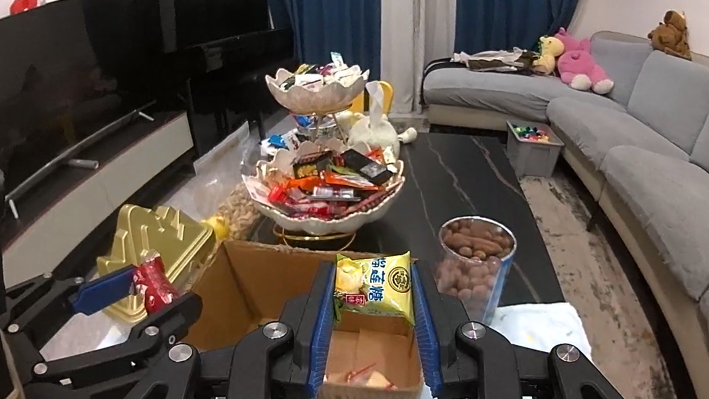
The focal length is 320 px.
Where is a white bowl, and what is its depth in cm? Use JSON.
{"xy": [331, 98], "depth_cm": 53.7}
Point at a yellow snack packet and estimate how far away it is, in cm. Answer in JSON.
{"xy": [375, 286], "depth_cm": 10.9}
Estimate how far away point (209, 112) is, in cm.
175.6
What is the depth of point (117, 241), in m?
0.313
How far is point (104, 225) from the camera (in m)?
1.006
